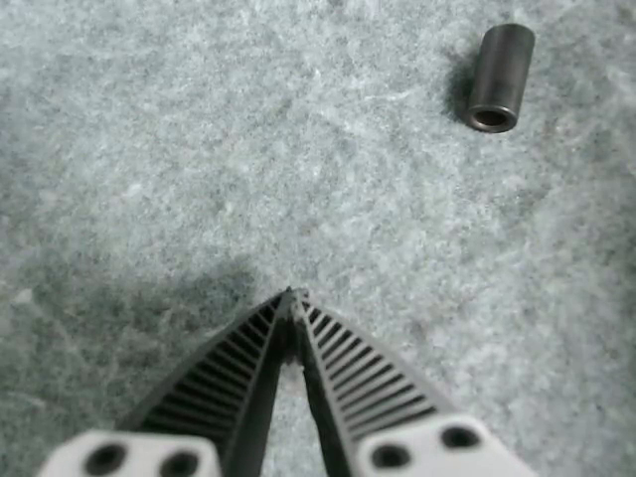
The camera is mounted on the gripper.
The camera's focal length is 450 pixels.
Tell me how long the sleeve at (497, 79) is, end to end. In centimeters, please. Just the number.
3.8
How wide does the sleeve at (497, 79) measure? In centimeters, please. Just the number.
1.7
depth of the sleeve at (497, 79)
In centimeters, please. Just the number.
15.1
